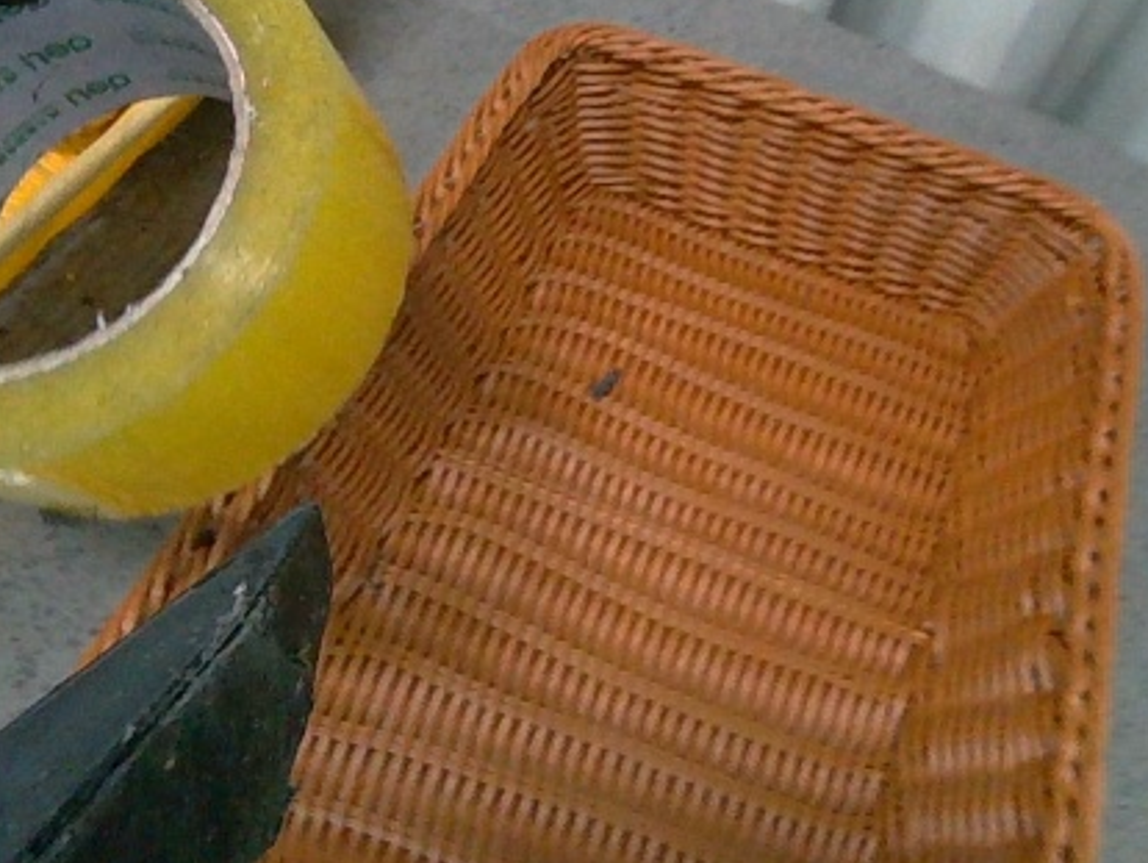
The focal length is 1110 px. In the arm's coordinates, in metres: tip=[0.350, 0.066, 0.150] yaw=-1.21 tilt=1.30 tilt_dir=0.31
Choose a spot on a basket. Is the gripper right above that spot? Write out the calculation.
Basket: pixel (716, 481)
Where the gripper would land: below the image
Offset right in the image ≈ 0.048 m
Offset up in the image ≈ 0.161 m
Image right, in the arm's axes = (cos(yaw), sin(yaw)) = (cos(-1.21), sin(-1.21)) = (0.353, -0.936)
Image up, in the arm's axes = (-sin(yaw), cos(yaw)) = (0.936, 0.353)
Move = offset right · image right + offset up · image up = 0.048 · (0.353, -0.936) + 0.161 · (0.936, 0.353) = (0.168, 0.012) m
Target = tip + move = (0.350, 0.066) + (0.168, 0.012) = (0.518, 0.078) m
Length of the move = √(0.168² + 0.012²) = 0.168 m
Lined up (within 0.02 m)? 0.168 ≥ 0.02, so no
